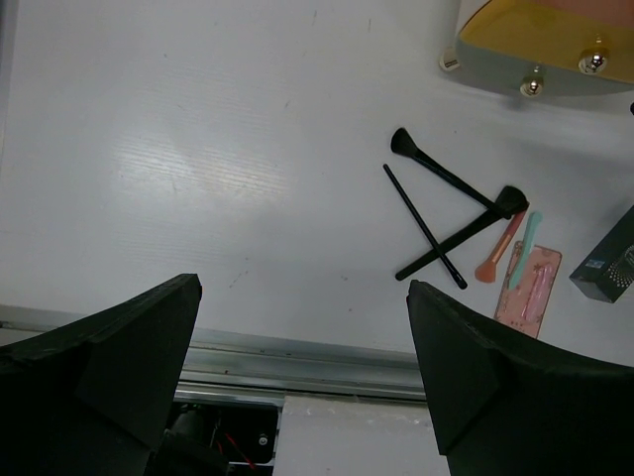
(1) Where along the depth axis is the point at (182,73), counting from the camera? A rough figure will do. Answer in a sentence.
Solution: The point at (182,73) lies at roughly 426 mm from the camera.
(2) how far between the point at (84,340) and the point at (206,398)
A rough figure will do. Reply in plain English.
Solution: Straight-line distance, the point at (84,340) to the point at (206,398): 415 mm.
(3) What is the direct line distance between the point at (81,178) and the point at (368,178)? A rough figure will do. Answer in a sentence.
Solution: The distance from the point at (81,178) to the point at (368,178) is 321 mm.
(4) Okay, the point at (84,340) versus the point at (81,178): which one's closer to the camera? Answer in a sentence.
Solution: The nearer to the camera, of the point at (84,340) and the point at (81,178), is the point at (84,340).
